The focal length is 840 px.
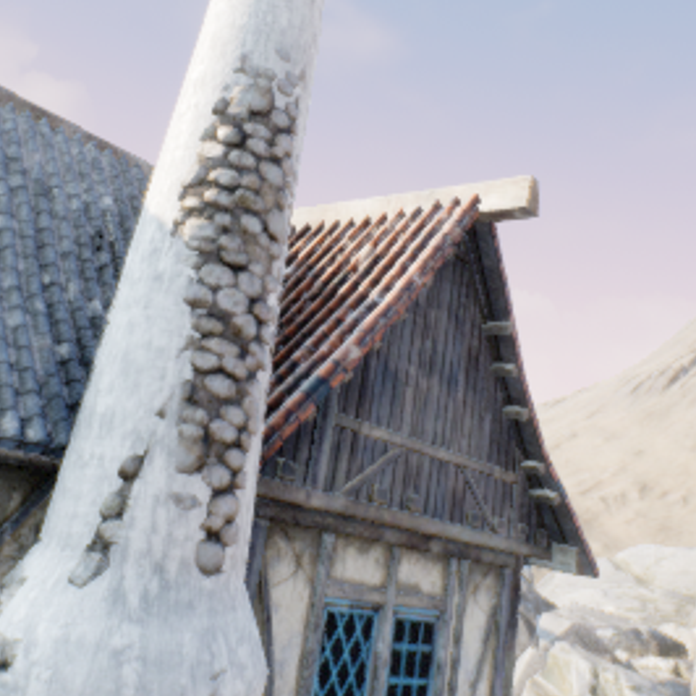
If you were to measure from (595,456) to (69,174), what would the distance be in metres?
69.3

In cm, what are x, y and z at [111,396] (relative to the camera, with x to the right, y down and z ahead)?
(-142, 26, 499)

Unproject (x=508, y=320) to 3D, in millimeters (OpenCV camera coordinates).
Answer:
(1462, -326, 8082)

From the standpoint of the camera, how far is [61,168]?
7296 mm

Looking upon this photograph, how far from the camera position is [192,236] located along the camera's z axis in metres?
5.17

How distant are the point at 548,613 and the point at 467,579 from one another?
29.3 meters

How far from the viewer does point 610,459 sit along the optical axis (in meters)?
70.9

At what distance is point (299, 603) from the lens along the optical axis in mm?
6536

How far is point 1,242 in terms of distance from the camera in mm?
6040

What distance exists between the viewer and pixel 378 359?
6.98 m

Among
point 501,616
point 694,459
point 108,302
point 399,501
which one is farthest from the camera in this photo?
point 694,459

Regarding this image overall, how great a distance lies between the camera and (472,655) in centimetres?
829

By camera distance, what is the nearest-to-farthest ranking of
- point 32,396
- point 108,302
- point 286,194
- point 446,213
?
1. point 32,396
2. point 286,194
3. point 108,302
4. point 446,213

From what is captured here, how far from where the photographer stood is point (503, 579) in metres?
8.66

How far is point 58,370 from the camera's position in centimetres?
566

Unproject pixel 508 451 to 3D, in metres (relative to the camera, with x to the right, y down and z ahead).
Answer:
(1.49, 0.89, 8.54)

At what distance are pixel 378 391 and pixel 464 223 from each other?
66.5 inches

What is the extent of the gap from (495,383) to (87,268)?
13.2ft

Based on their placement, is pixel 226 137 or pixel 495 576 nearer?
pixel 226 137

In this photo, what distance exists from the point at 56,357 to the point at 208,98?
2073 millimetres

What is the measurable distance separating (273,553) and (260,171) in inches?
108

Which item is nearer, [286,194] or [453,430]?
[286,194]

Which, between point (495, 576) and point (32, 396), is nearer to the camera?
point (32, 396)
